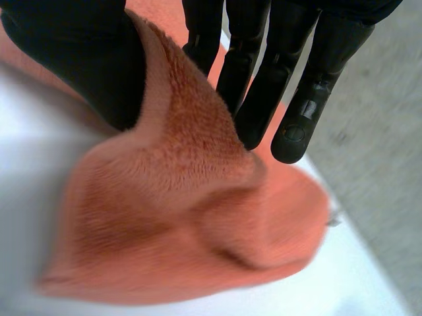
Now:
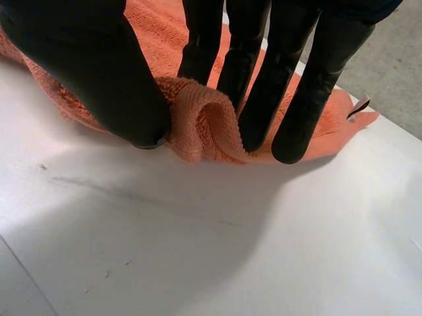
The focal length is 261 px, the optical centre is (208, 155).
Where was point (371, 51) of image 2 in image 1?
[355, 153]
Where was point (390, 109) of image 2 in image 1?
[352, 211]
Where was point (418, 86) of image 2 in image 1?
[381, 202]
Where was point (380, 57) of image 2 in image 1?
[360, 162]
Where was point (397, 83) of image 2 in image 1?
[366, 191]
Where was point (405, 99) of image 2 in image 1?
[367, 207]
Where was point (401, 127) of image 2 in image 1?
[355, 230]
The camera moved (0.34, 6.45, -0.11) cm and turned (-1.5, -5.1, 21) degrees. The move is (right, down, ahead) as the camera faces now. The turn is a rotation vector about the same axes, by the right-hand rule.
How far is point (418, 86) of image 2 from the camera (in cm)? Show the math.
Match in image 1: (381, 202)
Lens distortion: small
Corrected for the turn = (381, 202) rotated by (1.5, 5.1, -21) degrees = (421, 124)
Parallax in y = 124 - 86 = 38 px
Pixels from centre = 124 - 155 = -31 px
Depth = (focal length * move down - pixels from centre * move ahead) / parallax = (261 * 6.45 - (-31) * (-0.11)) / 38 = (1683.45 - 3.41) / 38 = 1680.04 / 38 = 44.2 cm
